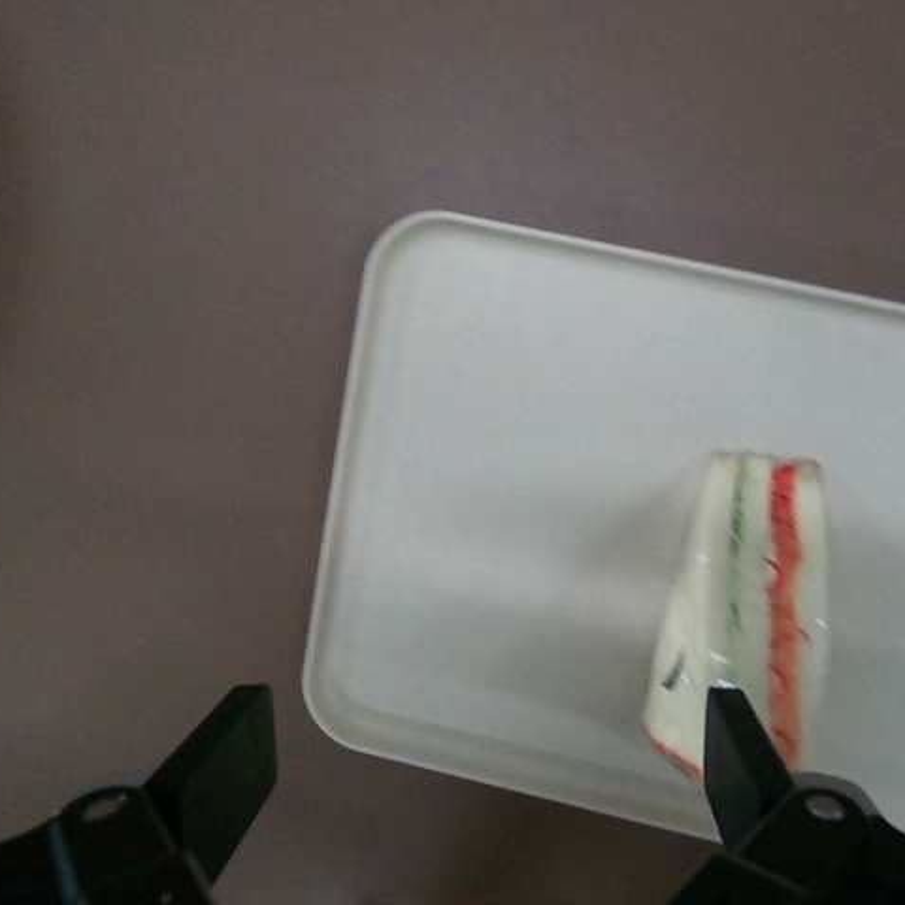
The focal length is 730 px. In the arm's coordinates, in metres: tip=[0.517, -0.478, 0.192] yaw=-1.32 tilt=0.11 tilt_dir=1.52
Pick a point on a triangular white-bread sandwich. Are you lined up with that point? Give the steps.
Triangular white-bread sandwich: pixel (743, 623)
Going straight down, the gripper lands at: (565, 520)
Offset right in the image ≈ 0.076 m
Offset up in the image ≈ -0.030 m
Image right, in the arm's axes = (cos(yaw), sin(yaw)) = (cos(-1.32), sin(-1.32)) = (0.248, -0.969)
Image up, in the arm's axes = (-sin(yaw), cos(yaw)) = (0.969, 0.248)
Move = offset right · image right + offset up · image up = 0.076 · (0.248, -0.969) + (-0.030) · (0.969, 0.248) = (-0.010, -0.081) m
New position = tip + move = (0.517, -0.478) + (-0.010, -0.081) = (0.507, -0.559) m
Length of the move = √((-0.010)² + (-0.081)²) = 0.082 m
Lined up (within 0.02 m)? 0.082 ≥ 0.02, so no
